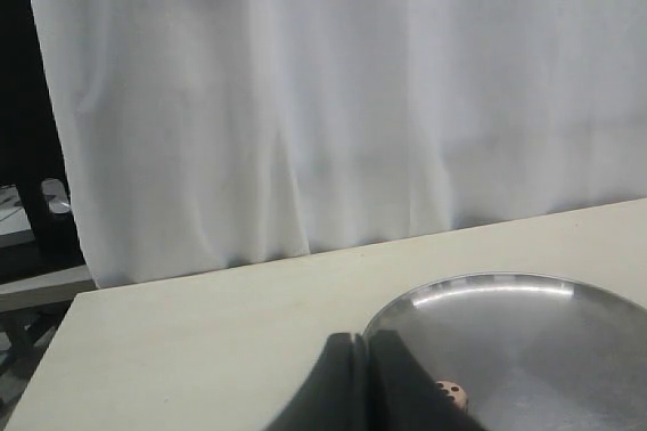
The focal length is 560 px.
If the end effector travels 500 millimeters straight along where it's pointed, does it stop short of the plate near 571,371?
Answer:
no
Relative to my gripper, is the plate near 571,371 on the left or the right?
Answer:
right
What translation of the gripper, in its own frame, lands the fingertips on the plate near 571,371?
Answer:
right 160 millimeters, down 170 millimeters, forward 274 millimeters
